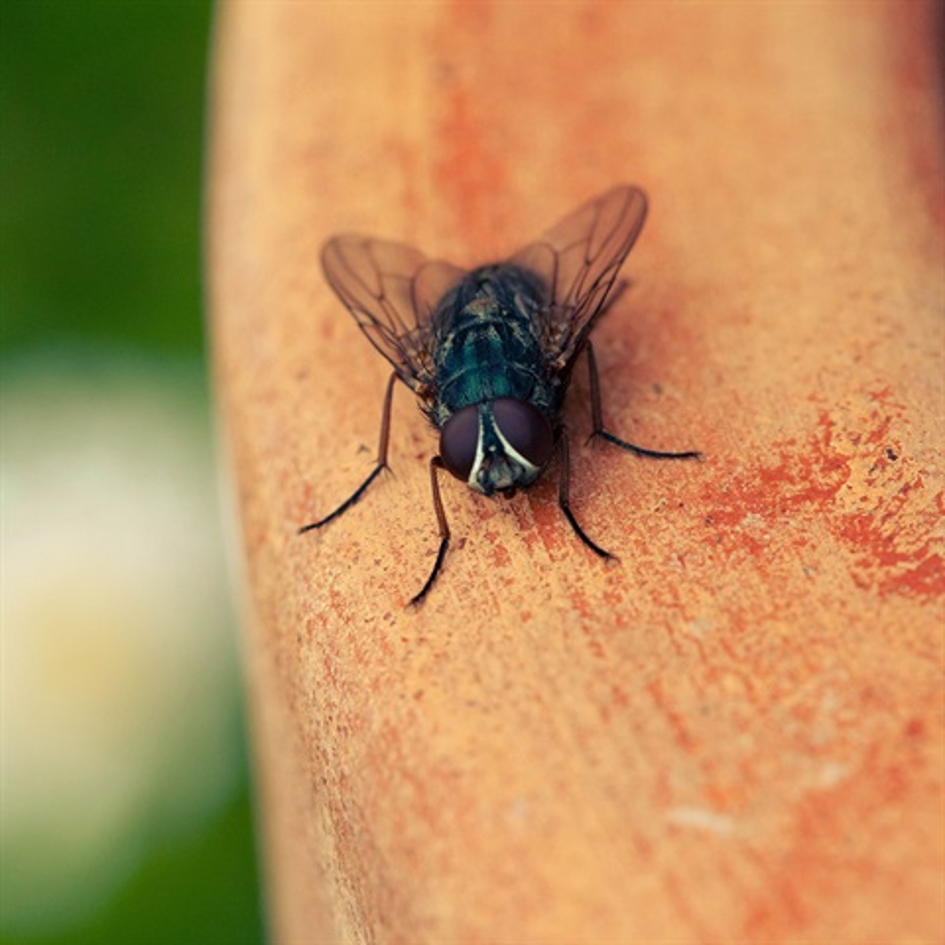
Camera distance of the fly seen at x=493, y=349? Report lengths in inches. about 2.0 inches
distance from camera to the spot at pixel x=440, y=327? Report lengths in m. about 0.054 meters
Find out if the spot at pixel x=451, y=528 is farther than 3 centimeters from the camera yes
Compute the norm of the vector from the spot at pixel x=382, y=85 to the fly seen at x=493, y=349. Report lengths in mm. about 9 millimeters
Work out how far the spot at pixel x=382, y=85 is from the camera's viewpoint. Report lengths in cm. about 5.4 centimeters
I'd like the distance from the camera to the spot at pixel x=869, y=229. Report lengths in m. about 0.050 meters
